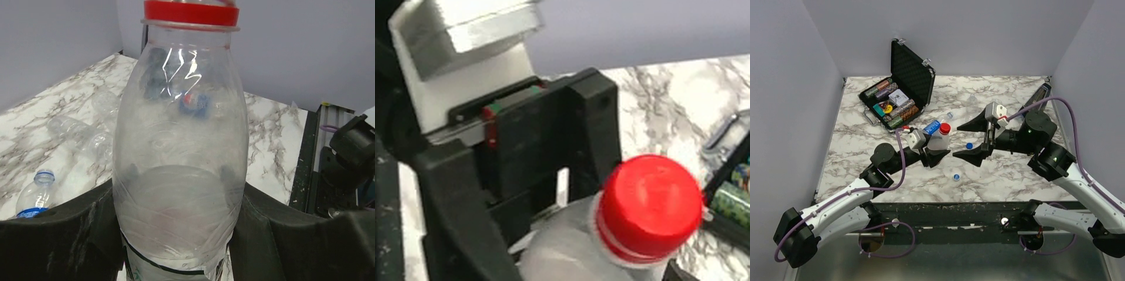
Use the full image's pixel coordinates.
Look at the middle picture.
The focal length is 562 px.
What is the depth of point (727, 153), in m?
0.674
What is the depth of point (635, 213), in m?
0.168
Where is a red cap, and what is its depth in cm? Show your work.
Location: (650, 207)
Opposite edges: (607, 247), (685, 168)
Apparent size = √((685 - 607)² + (247 - 168)²) = 111 px
Actual size ≈ 3.5 cm
Depth = focal length · actual size / apparent size = 562 · 3.5 / 111 = 17.7 cm
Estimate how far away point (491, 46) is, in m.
0.200
